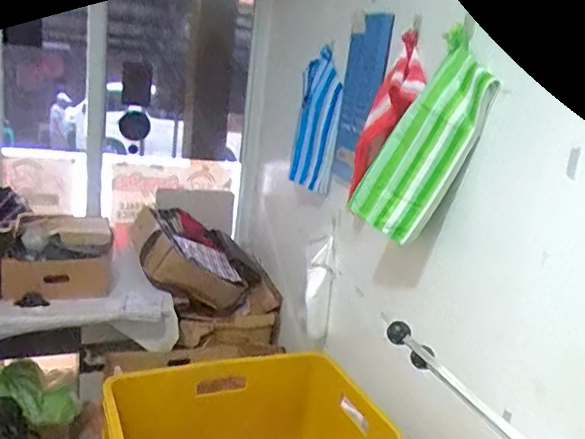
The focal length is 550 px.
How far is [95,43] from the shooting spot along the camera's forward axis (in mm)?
1842

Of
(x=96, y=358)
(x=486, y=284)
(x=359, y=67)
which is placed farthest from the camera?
(x=96, y=358)

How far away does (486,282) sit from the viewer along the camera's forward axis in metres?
1.20

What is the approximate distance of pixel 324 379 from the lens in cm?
126.8

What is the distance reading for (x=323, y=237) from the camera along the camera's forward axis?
1.82 meters

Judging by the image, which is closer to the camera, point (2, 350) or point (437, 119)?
point (437, 119)

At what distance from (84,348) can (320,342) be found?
3.176 feet

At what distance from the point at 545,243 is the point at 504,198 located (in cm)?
14.1

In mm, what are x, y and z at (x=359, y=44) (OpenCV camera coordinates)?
(194, -505, 1578)

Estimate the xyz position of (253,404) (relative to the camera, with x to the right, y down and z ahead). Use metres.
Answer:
(-0.090, 0.426, 1.258)

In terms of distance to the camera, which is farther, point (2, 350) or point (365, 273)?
point (2, 350)

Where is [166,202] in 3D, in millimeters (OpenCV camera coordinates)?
(-603, -82, 2622)

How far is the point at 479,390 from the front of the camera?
3.988 ft

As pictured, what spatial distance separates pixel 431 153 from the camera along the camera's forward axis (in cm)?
121.8

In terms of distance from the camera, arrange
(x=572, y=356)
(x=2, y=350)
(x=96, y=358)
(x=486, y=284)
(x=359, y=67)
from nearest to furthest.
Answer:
1. (x=572, y=356)
2. (x=486, y=284)
3. (x=359, y=67)
4. (x=2, y=350)
5. (x=96, y=358)

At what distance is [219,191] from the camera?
2666 mm

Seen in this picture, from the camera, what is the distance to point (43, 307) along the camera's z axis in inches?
76.74

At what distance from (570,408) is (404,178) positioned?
0.57 metres

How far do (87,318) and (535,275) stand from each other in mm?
1636

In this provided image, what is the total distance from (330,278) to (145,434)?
830 mm

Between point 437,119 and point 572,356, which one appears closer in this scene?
point 572,356

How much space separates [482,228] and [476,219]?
2.4 centimetres

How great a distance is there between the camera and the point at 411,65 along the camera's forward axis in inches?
53.18
